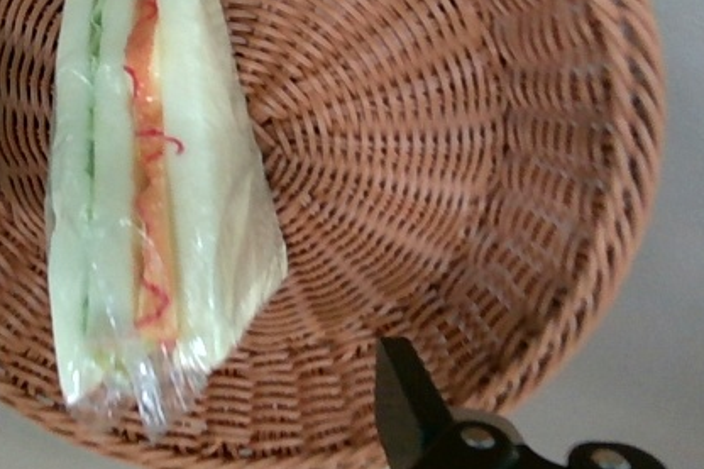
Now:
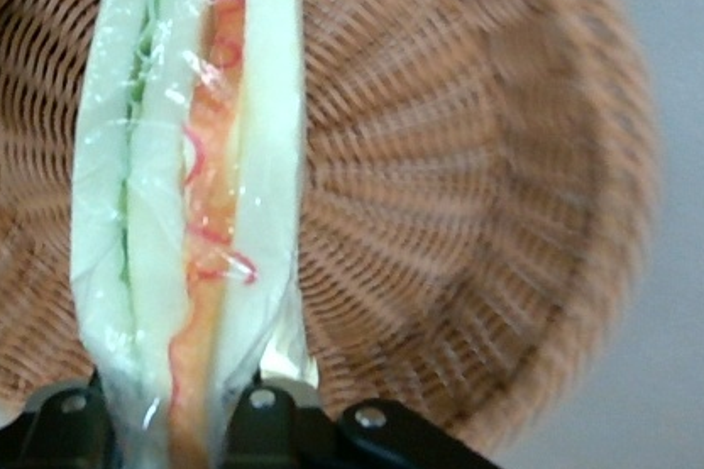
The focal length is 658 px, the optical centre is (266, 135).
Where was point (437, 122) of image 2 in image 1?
[424, 39]
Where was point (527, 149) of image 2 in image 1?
[521, 39]
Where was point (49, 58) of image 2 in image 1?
[30, 79]
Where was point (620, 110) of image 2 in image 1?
out of view
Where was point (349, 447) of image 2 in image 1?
on the gripper
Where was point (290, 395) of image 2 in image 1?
on the gripper
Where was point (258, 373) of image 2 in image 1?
moved
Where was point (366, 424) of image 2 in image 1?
on the gripper
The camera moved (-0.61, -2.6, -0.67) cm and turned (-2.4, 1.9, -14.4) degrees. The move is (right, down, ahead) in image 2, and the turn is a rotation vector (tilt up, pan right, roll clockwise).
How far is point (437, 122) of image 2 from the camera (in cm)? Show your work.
Same point in image 1: (424, 39)
Lens distortion: small
Without the rotation = (424, 39) rotated by (2.4, -1.9, 14.4) degrees = (424, 51)
Shift in y = 51 − 122 = -71 px
Pixels from centre = 51 − 135 = -84 px
Depth = (focal length × move down − pixels from centre × move ahead) ÷ shift = (658 × (-2.6) − (-84) × (-0.67)) ÷ (-71) = (-1710.8 − 56.28) ÷ (-71) = -1767.08 ÷ (-71) = 24.9 cm
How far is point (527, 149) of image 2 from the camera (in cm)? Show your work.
Same point in image 1: (521, 39)
Lens distortion: small
Without the rotation = (521, 39) rotated by (2.4, -1.9, 14.4) degrees = (517, 76)
Shift in y = 76 − 149 = -73 px
Pixels from centre = 76 − 135 = -59 px
Depth = (focal length × move down − pixels from centre × move ahead) ÷ shift = (658 × (-2.6) − (-59) × (-0.67)) ÷ (-73) = (-1710.8 − 39.53) ÷ (-73) = -1750.33 ÷ (-73) = 24.0 cm
